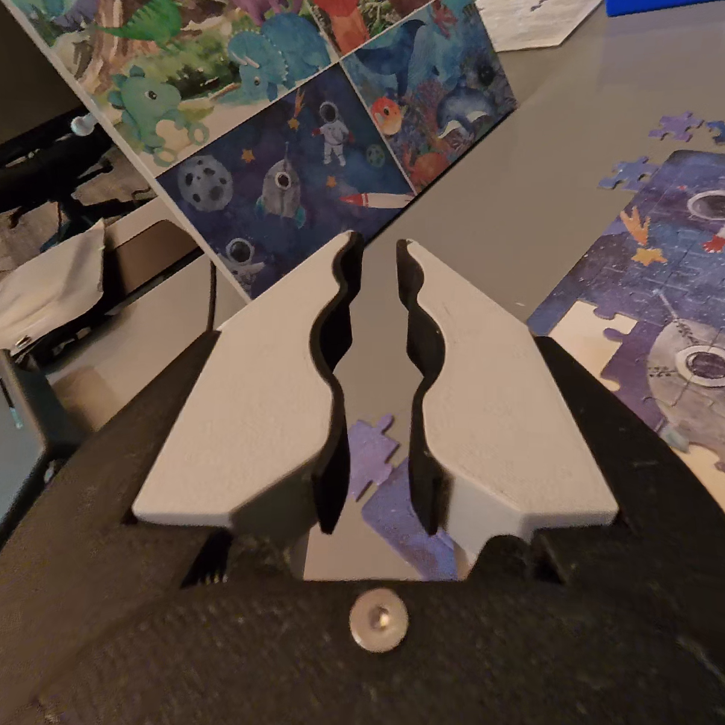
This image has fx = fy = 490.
Question: I'd like the distance from the camera to pixel column 292, row 116. (in cm) Answer in a sentence.
Answer: In this image, the depth of pixel column 292, row 116 is roughly 29.1cm.

Question: Report the depth value at pixel column 132, row 539. (in cm) Use a full sentence.
Answer: The distance from the camera to pixel column 132, row 539 comes out to 6.7cm.

Question: When you look at this photo, can you tell me which of the two, pixel column 486, row 238 or pixel column 255, row 335, is positioned farther away from the camera that took it? Answer in a sentence.
Answer: In this photo, of pixel column 486, row 238 and pixel column 255, row 335, the more distant one is pixel column 486, row 238.

Question: Say which is more distant from the camera: pixel column 701, row 329 or pixel column 262, row 420. Answer in a sentence.
Answer: Comparing pixel column 701, row 329 with pixel column 262, row 420, the object at greater depth is pixel column 701, row 329.

Question: Give the depth of pixel column 551, row 429 relative to the camera. (in cm) Answer in a sentence.
Answer: The distance between the lens and pixel column 551, row 429 is 7.7cm.

Question: If you stretched a string from pixel column 701, row 329 straight to pixel column 262, row 420, how long would it be in cm? Answer in a sentence.
Answer: The distance separating pixel column 701, row 329 and pixel column 262, row 420 is roughly 21.3cm.

